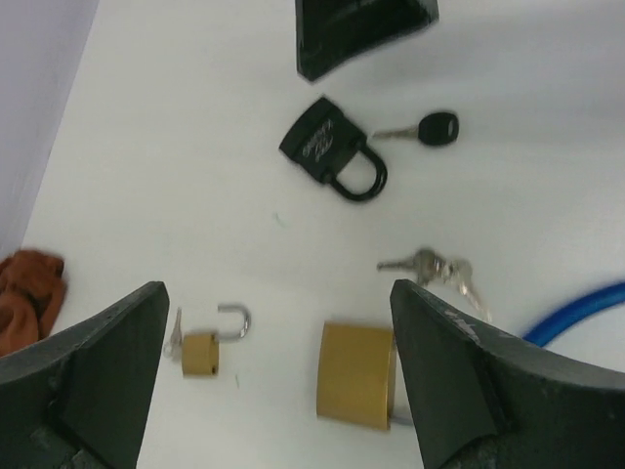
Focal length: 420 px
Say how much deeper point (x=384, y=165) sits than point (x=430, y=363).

7.9 inches

